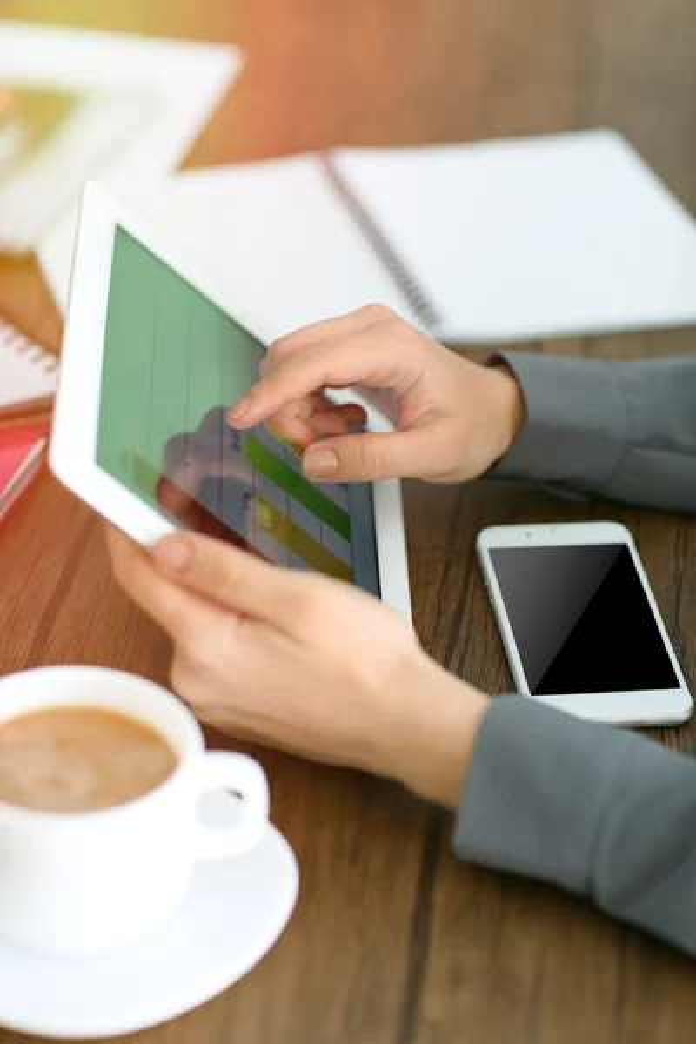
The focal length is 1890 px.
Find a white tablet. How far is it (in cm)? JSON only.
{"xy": [178, 418], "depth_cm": 76.7}
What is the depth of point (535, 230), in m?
1.110
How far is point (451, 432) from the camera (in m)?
0.859
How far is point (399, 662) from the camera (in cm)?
69.9
